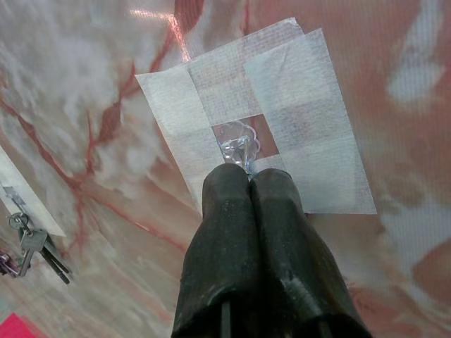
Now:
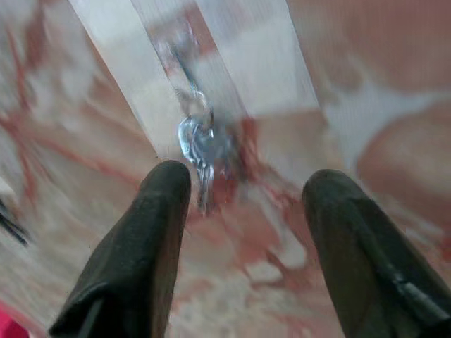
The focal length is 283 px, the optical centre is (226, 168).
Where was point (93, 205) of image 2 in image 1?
[138, 260]
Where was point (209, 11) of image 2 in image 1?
[275, 122]
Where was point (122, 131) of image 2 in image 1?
[177, 204]
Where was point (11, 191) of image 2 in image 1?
[63, 235]
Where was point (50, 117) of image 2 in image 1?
[111, 183]
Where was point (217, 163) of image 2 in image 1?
hidden
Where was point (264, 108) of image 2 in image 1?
[320, 207]
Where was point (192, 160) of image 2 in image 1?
hidden
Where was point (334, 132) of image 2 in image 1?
[391, 238]
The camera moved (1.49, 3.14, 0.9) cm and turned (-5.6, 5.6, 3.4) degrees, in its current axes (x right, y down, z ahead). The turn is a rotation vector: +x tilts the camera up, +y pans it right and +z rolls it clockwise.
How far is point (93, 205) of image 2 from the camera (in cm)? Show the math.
Same point in image 1: (138, 260)
Lens distortion: small
With the camera's turn undone = (138, 260) rotated by (5.6, -5.6, -3.4) degrees = (114, 239)
Shift in y = 239 - 205 = 34 px
Pixels from centre = 239 - 168 = 71 px
Depth = (focal length × move down - pixels from centre × move ahead) / shift = (283 × 3.14 - 71 × 0.9) / 34 = (888.62 - 63.9) / 34 = 824.72 / 34 = 24.3 cm
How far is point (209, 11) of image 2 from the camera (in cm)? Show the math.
Same point in image 1: (275, 122)
Lens distortion: small
With the camera's turn undone = (275, 122) rotated by (5.6, -5.6, -3.4) degrees = (244, 92)
Shift in y = 92 - 11 = 81 px
Pixels from centre = 92 - 168 = -76 px
Depth = (focal length × move down - pixels from centre × move ahead) / shift = (283 × 3.14 - (-76) × 0.9) / 81 = (888.62 - (-68.4)) / 81 = 957.02 / 81 = 11.8 cm
